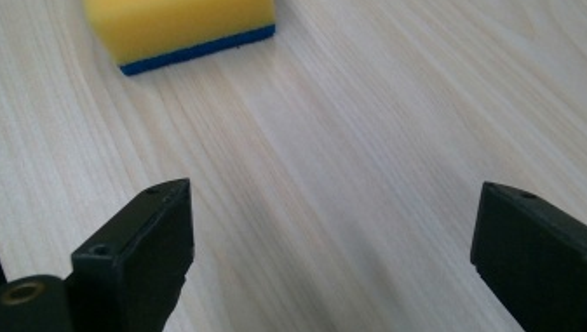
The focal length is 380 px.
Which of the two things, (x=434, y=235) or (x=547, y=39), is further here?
(x=547, y=39)

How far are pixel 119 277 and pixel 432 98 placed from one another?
0.462 ft

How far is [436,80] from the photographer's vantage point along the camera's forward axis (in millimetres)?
164

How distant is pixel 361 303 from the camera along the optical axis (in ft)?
0.44

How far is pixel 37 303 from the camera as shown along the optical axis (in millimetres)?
58

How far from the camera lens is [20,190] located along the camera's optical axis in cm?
14.7

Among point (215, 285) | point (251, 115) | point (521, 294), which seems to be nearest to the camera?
point (521, 294)

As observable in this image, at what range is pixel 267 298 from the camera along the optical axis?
13.3 centimetres

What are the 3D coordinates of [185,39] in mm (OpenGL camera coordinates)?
(-44, 52, -154)

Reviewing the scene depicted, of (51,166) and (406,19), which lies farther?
(406,19)

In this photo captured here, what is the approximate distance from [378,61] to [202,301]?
122 mm

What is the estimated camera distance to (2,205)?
14.4cm

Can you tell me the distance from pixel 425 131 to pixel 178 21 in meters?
0.11

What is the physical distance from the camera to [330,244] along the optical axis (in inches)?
5.51

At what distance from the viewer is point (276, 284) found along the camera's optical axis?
5.32 inches

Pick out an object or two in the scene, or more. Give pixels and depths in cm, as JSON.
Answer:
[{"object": "sponge", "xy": [176, 7], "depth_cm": 13.9}]

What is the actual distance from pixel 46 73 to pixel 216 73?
0.07 metres

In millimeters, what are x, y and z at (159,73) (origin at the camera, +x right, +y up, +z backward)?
(-58, 40, -165)
